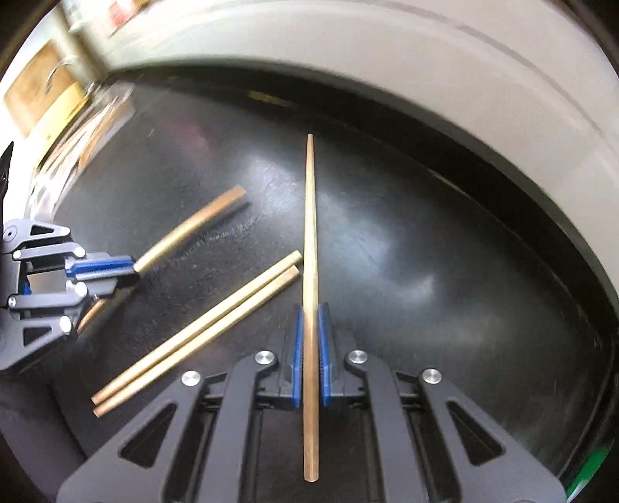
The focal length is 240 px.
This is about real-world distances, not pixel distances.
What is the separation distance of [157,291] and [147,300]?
0.039ft

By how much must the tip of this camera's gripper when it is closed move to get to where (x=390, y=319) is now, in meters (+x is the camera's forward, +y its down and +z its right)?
(0.000, 0.001, 0.045)

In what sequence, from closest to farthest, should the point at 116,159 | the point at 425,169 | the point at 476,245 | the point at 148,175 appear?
the point at 476,245 → the point at 425,169 → the point at 148,175 → the point at 116,159

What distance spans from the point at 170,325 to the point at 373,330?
13.3cm

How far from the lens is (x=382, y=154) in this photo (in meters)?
0.169

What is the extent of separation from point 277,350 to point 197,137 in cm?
21.7

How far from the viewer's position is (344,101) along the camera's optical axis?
0.161m

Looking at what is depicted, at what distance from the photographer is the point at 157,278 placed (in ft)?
0.495

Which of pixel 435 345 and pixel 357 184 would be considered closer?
pixel 435 345

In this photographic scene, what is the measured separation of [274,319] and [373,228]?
8.4 centimetres

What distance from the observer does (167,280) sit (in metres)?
0.149

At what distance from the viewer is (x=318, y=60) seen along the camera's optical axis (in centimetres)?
15.0

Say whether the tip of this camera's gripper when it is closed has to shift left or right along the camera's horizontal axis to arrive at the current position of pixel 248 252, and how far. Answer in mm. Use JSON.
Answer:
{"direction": "left", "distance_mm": 42}

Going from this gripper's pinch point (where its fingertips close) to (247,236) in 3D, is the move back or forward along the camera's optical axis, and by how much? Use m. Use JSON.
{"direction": "forward", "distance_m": 0.026}

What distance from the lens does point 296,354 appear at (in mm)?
85

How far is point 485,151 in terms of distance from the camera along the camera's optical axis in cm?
11.9

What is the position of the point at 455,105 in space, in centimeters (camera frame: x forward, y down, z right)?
(11.3, -10.0, 9.7)

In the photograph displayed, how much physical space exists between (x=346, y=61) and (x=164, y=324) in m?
0.237

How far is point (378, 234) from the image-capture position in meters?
0.147

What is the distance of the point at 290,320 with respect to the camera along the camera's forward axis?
0.347ft

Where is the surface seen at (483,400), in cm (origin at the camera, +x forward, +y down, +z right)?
(10.2, 9.6, 11.3)

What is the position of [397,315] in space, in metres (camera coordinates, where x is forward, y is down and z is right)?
(0.130, 0.035, 0.051)

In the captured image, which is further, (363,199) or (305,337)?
(363,199)

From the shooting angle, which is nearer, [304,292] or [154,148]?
[304,292]

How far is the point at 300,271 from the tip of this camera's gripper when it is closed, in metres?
0.031

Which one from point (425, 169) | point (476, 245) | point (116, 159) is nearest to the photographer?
point (476, 245)

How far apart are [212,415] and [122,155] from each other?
31.8 cm
